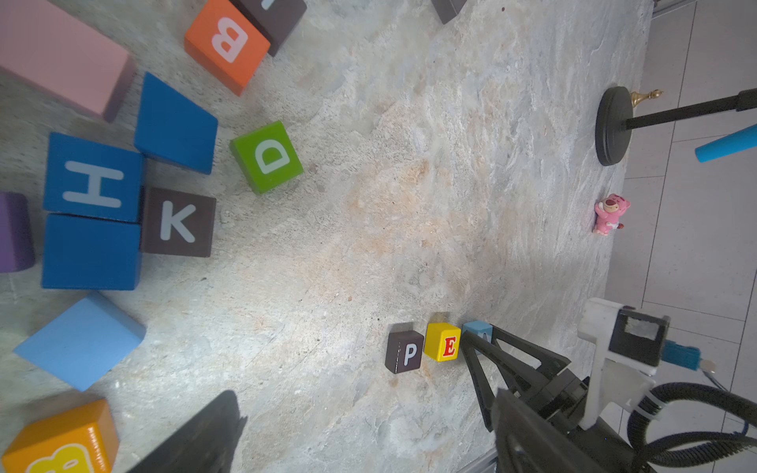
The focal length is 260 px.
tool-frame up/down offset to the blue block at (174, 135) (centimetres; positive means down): -7.7
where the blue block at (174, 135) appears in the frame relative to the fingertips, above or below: above
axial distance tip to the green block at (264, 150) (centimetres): 9.0
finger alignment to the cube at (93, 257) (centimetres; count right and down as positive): -11.8, -3.4
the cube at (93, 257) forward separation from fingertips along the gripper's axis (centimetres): 3.8
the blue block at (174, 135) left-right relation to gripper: left
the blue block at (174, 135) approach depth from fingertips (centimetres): 6.9
